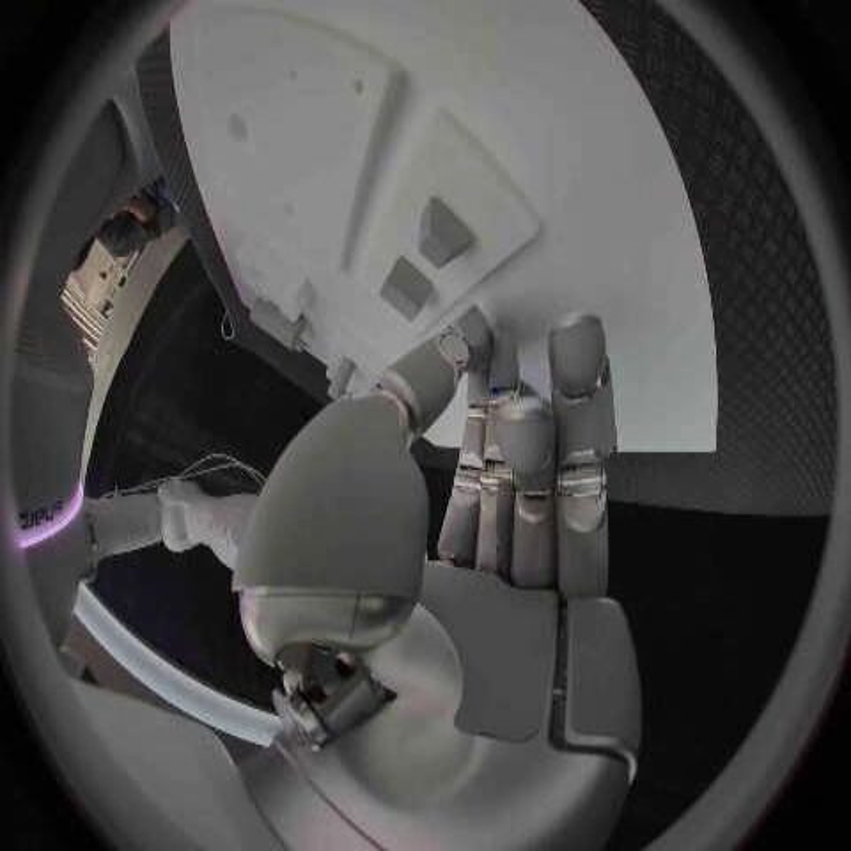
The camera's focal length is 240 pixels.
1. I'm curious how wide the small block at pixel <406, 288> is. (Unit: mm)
I'd estimate 20 mm.
